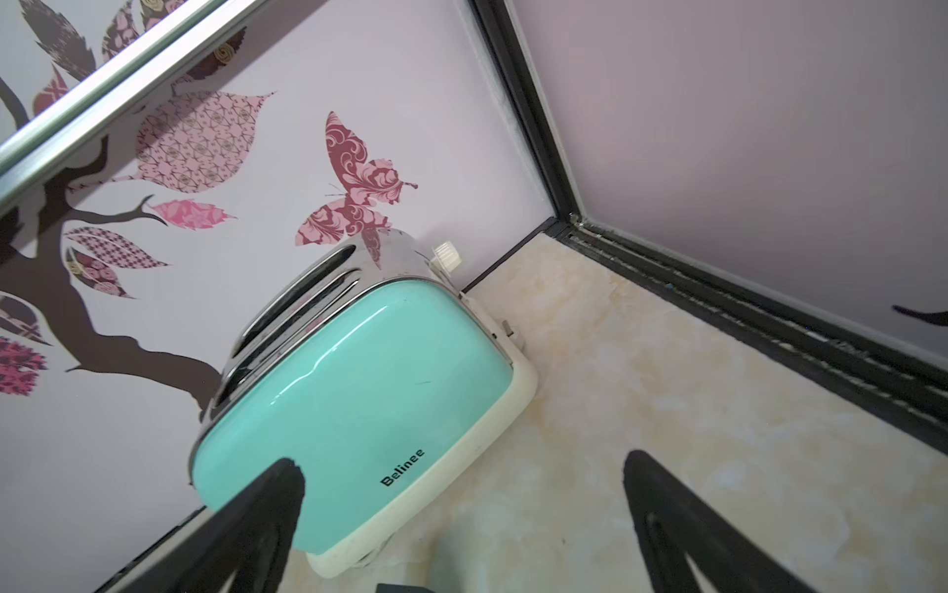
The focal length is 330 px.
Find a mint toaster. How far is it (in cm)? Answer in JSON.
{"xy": [359, 400], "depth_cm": 25.9}
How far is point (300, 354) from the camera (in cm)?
24.3
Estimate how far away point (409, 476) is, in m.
0.30
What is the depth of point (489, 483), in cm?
31.0
